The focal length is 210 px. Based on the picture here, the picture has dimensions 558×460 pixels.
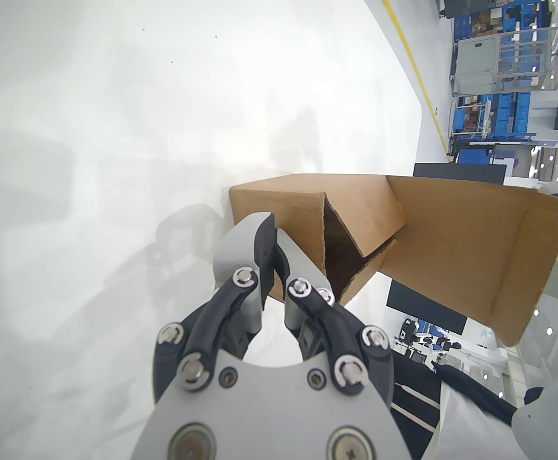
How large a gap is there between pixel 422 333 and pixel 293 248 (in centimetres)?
734.2

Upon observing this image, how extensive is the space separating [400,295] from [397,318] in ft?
15.152

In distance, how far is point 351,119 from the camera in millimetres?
258

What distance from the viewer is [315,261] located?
0.394 feet

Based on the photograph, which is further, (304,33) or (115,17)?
(304,33)

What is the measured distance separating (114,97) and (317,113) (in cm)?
17.7

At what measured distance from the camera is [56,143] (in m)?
0.086

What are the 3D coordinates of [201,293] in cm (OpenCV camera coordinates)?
(-5.3, 4.5, 15.5)

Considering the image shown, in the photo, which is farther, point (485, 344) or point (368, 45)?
point (485, 344)

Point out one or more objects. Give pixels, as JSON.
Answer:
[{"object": "carton", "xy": [358, 205]}]

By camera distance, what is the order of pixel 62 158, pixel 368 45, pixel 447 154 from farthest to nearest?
pixel 447 154 → pixel 368 45 → pixel 62 158

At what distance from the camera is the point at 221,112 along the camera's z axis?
140 millimetres

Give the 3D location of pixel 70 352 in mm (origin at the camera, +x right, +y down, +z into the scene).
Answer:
(-108, 64, 102)

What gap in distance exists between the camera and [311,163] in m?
0.218

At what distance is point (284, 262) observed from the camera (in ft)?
0.333

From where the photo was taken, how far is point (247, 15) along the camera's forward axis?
0.138 m

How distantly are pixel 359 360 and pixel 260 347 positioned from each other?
0.588 ft

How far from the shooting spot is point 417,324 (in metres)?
5.356
